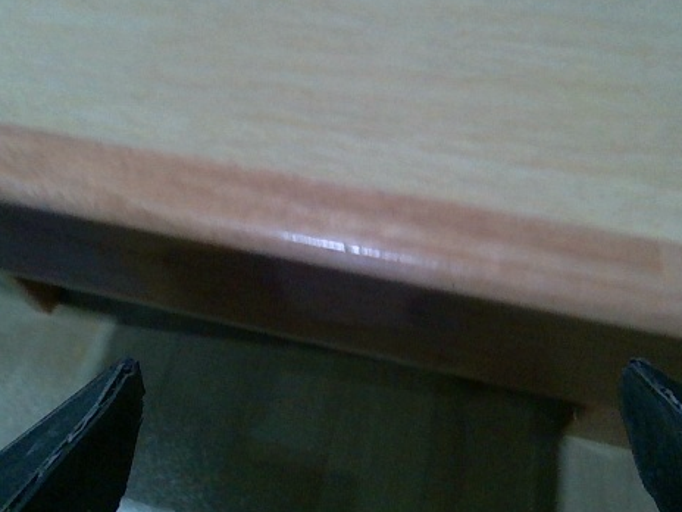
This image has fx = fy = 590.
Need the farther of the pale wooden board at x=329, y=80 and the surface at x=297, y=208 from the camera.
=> The pale wooden board at x=329, y=80
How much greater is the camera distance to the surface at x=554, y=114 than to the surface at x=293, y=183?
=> ~4.2 cm
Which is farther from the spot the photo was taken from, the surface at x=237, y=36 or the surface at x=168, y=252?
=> The surface at x=237, y=36
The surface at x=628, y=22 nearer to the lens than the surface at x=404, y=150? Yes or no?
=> No
